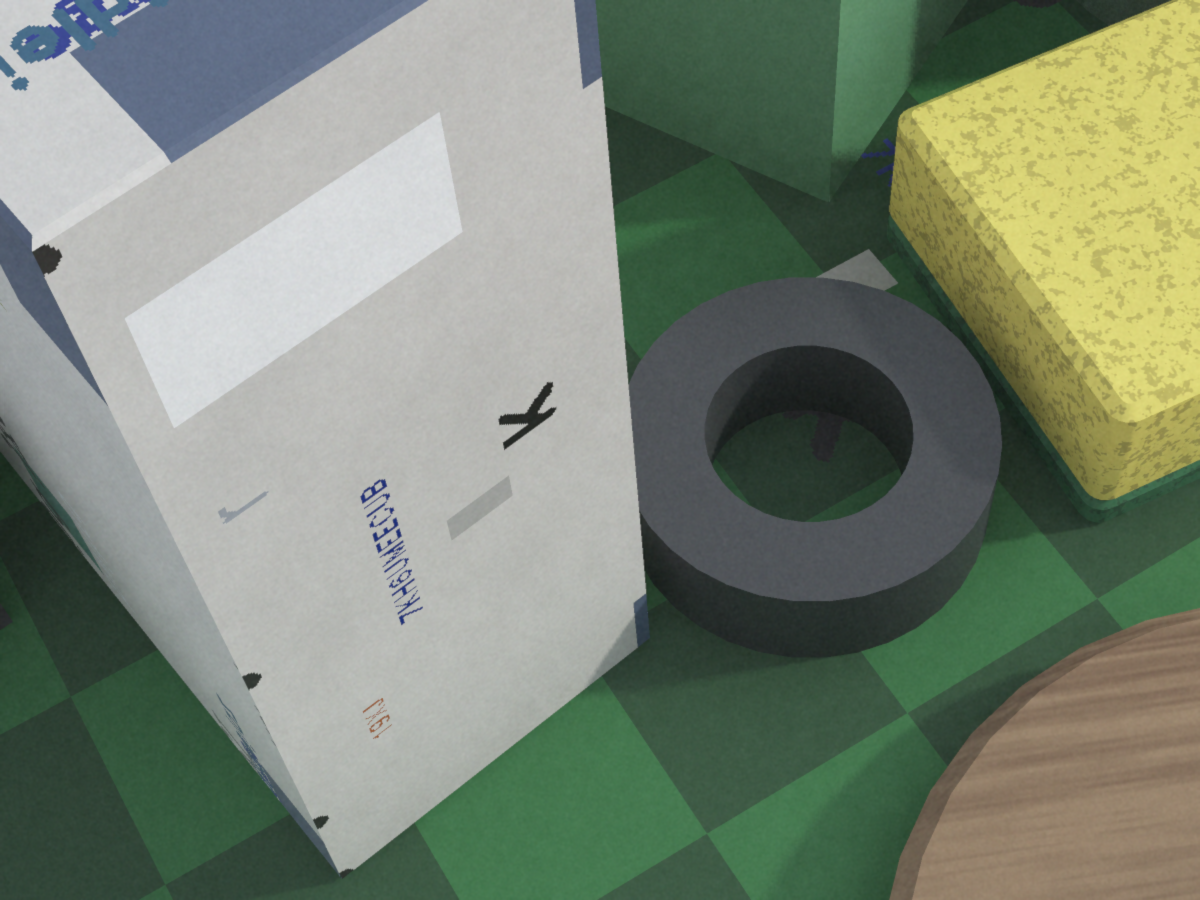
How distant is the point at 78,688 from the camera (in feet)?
1.033

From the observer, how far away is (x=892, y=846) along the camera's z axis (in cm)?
29.4

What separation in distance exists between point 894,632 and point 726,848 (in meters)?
0.043

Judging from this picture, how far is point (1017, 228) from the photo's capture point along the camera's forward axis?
0.310 meters

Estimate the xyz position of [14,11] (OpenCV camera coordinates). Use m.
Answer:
(-0.052, -0.039, 0.179)

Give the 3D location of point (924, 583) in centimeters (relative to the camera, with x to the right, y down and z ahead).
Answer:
(4.8, 2.0, 29.9)

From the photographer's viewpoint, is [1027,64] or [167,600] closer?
[167,600]

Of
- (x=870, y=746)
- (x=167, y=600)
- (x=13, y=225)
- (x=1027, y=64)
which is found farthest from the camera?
(x=1027, y=64)

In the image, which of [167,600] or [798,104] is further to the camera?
[798,104]

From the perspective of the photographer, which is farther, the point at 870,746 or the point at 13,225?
the point at 870,746

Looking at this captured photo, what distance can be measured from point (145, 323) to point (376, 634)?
79 mm

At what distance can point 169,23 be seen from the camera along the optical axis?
17.7 centimetres

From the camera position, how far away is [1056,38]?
1.224 feet

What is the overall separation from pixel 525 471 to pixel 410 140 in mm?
68

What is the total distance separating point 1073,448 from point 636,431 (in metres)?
0.068

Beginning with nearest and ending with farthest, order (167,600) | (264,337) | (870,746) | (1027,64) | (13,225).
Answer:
1. (13,225)
2. (264,337)
3. (167,600)
4. (870,746)
5. (1027,64)

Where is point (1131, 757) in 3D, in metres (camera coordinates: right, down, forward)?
(0.075, 0.043, 0.284)

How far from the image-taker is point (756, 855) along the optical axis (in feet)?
0.966

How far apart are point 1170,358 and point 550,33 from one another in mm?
139

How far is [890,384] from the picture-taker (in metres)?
0.314

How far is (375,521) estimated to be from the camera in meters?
0.233

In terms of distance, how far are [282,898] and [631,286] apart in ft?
0.395

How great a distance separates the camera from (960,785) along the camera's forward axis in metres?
0.283
